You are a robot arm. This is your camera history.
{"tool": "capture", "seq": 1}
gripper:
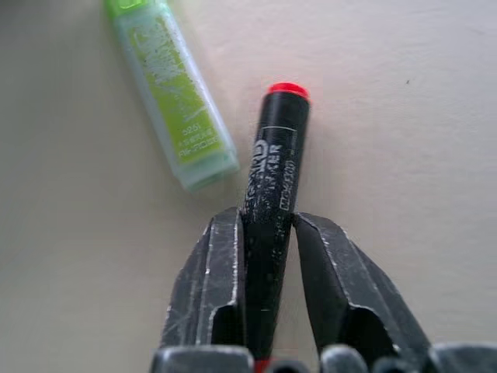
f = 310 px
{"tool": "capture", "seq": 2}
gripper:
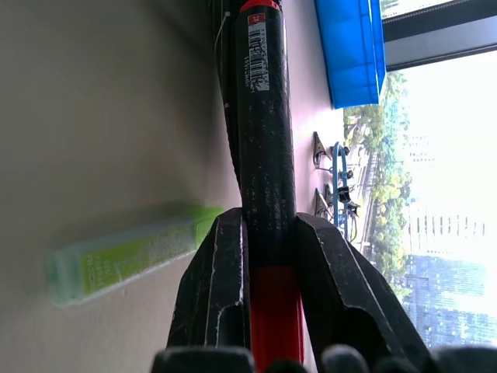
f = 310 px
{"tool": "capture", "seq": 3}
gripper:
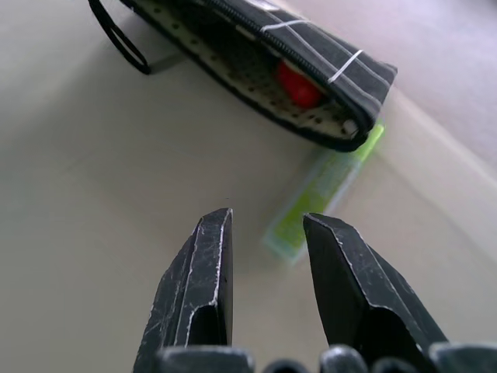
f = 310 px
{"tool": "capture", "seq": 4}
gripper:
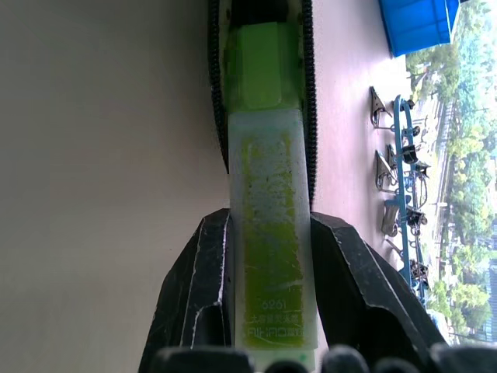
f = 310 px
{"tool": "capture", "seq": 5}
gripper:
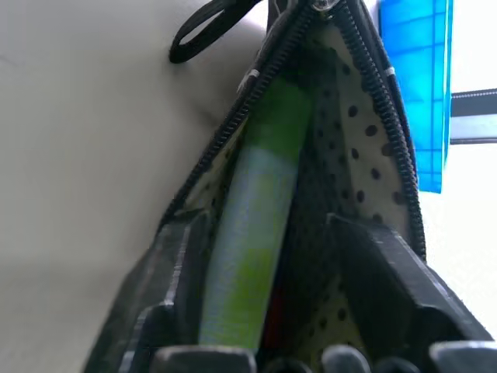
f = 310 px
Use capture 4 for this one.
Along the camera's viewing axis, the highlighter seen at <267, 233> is 8.4 cm out.
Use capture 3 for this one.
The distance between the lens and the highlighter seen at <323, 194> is 19.7 cm.
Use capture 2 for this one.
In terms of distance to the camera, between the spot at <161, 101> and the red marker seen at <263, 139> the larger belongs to the spot at <161, 101>.
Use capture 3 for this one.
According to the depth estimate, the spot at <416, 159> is 21.3 cm from the camera.
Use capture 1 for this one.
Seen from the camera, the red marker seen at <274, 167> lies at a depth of 10.1 cm.
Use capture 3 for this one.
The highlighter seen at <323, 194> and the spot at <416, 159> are 7.5 cm apart.
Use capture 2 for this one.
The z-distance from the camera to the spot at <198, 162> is 14.0 cm.
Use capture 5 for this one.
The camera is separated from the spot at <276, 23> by 8.7 cm.
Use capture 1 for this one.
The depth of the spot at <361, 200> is 11.9 cm.
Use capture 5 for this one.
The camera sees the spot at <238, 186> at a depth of 11.9 cm.
